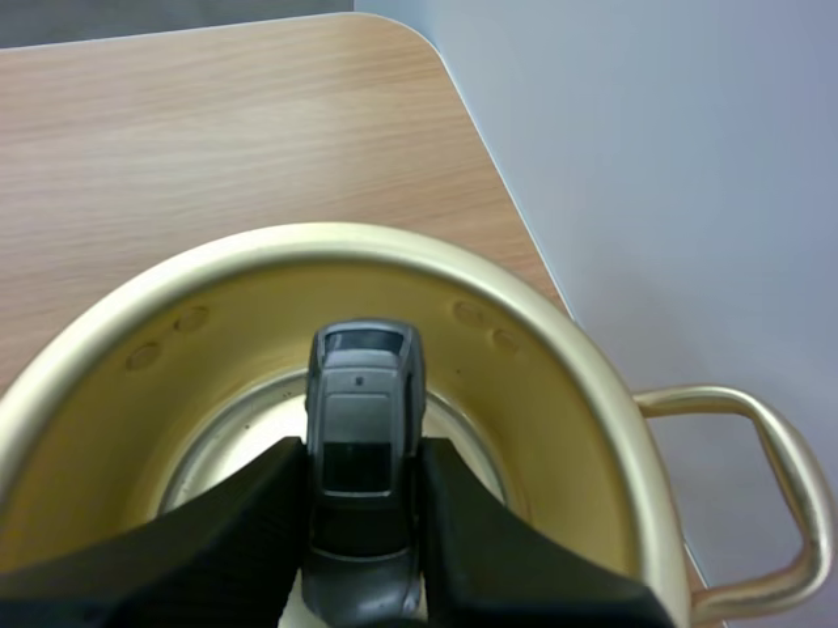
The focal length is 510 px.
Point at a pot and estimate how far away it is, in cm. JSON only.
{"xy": [173, 382], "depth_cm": 15.6}
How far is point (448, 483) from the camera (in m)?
0.09
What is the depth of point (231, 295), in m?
0.14
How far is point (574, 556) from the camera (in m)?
0.06
